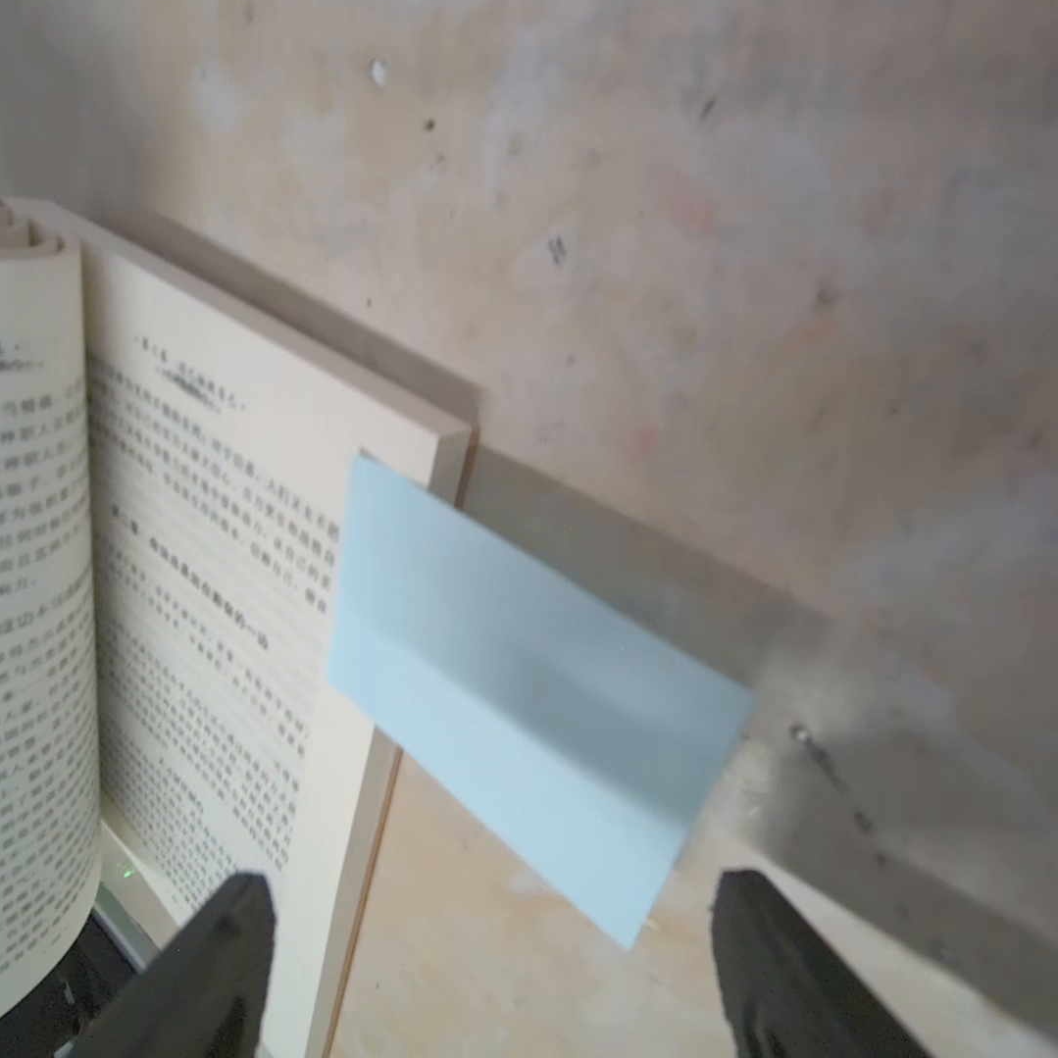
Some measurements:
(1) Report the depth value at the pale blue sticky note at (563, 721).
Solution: about 112mm
